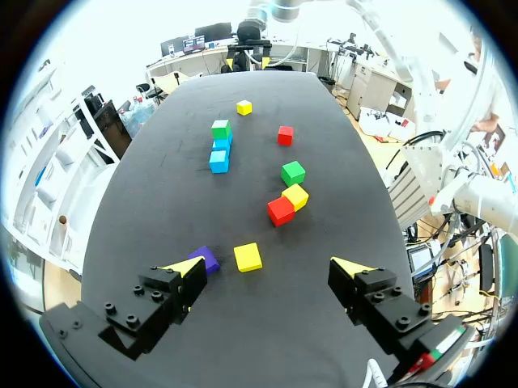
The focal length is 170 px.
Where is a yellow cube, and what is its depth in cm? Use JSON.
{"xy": [247, 254], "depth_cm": 21.1}
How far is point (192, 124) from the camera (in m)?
0.418
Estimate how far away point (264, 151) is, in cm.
35.0
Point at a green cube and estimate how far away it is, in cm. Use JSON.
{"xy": [292, 171], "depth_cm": 28.2}
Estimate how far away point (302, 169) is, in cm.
28.6
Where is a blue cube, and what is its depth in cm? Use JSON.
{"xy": [218, 162], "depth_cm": 29.5}
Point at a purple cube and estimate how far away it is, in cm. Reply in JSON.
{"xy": [211, 263], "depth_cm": 20.3}
